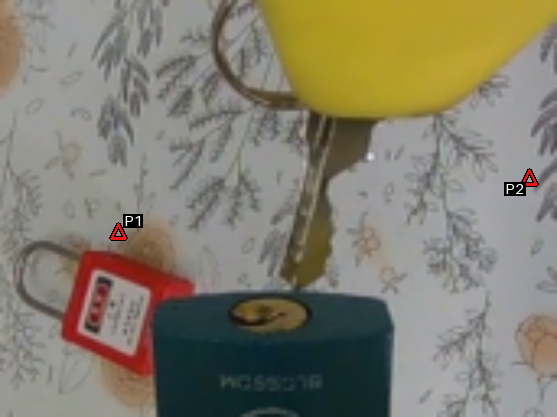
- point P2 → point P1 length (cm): 17.2
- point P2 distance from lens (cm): 27.2
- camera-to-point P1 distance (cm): 34.6
